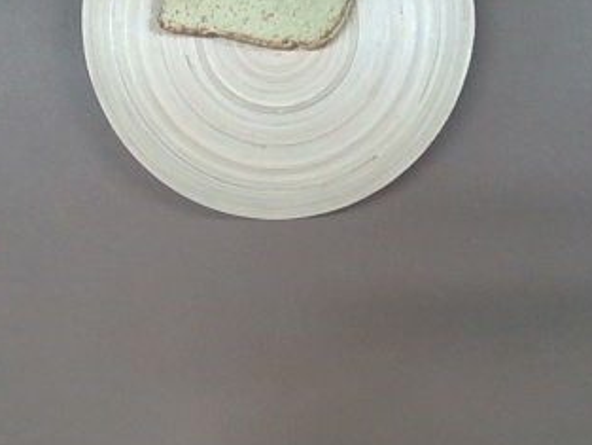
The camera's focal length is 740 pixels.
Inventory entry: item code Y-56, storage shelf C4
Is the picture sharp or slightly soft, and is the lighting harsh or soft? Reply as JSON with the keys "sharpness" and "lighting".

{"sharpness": "slightly soft", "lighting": "soft"}

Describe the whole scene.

A round, whitish plate with concentric rings sits on a plain grey surface, cut off by the top of the photo. On it is part of what looks like a slice of bread, pale green with brown specks and a brown edge. The rest of the surface is empty.

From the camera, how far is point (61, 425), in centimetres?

65.0

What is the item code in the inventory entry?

The item code is Y-56.

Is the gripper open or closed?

Can't tell, no gripper visible.

